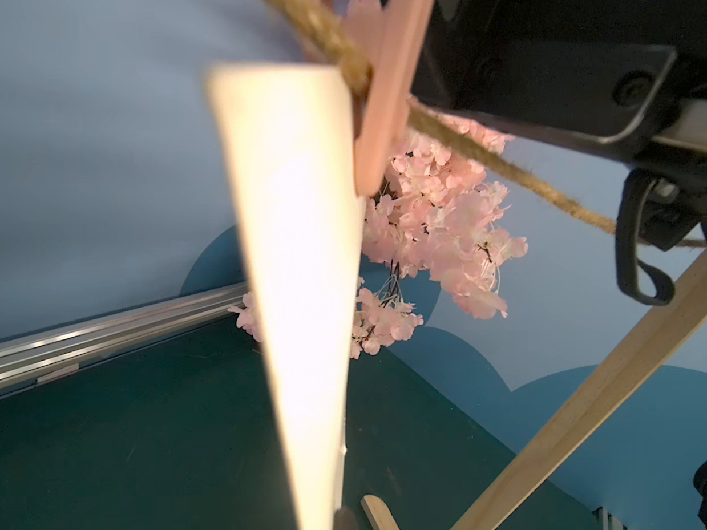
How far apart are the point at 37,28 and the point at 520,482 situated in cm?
54.3

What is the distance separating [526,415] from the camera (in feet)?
2.490

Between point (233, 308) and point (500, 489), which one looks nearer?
point (500, 489)

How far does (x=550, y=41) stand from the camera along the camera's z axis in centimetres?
11.0

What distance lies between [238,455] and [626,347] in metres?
0.421

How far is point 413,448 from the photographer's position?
24.37 inches

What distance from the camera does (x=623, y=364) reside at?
0.304 m

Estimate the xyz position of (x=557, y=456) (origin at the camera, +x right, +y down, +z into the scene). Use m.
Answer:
(0.179, 0.159, 0.340)

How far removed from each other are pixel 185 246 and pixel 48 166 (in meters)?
0.199

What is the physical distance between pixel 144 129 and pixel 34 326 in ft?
0.784

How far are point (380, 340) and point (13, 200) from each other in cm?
39.1

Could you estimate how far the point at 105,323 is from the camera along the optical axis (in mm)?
433

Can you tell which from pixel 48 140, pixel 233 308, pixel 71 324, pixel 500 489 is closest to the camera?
pixel 48 140

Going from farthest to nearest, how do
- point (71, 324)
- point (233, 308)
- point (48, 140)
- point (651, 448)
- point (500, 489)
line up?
point (651, 448) → point (233, 308) → point (71, 324) → point (500, 489) → point (48, 140)

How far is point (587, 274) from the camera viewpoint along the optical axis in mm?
687

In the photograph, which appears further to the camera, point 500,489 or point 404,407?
point 404,407

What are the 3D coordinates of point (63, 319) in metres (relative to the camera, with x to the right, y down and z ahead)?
(-0.344, 0.061, 0.430)

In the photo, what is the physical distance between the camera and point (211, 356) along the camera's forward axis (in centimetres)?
56.6

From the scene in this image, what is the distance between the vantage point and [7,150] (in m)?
0.312

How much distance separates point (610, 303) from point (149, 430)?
736 mm

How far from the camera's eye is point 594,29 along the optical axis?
4.14 inches

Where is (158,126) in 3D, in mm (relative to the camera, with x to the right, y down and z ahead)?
(-211, -138, 410)

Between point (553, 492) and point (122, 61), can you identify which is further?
point (553, 492)
